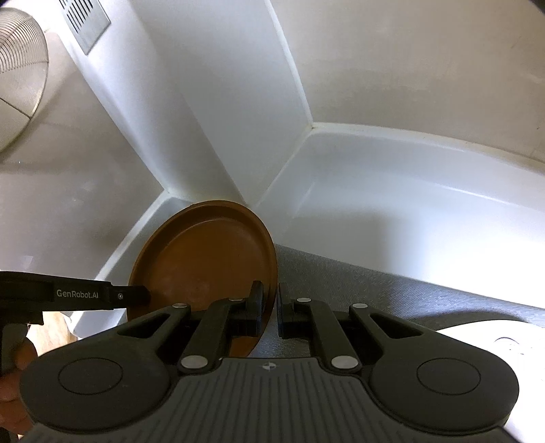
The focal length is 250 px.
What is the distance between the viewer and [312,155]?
0.932ft

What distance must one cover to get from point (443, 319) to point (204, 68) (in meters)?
0.248

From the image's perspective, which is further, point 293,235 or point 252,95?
point 293,235

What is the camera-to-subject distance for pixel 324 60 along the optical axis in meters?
0.204

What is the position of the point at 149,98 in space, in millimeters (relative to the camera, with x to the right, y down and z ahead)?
(-93, -102, 166)

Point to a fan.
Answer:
(16, 75)

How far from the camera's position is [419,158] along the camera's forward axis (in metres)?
0.219

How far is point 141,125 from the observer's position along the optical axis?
8.07 inches

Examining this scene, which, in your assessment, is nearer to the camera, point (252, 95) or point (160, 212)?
point (252, 95)

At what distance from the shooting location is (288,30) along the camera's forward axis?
0.632 ft

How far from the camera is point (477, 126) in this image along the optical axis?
16.1 cm

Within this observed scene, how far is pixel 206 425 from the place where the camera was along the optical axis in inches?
1.43

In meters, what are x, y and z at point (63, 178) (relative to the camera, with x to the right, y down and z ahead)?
(-0.211, -0.052, 0.197)

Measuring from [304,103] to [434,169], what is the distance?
0.156 metres

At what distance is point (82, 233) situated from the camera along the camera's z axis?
0.758 feet

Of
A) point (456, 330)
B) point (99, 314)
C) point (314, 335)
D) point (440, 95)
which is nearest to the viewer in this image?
point (314, 335)

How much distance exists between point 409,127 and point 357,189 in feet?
0.292

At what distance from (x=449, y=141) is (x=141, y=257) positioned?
29.8cm
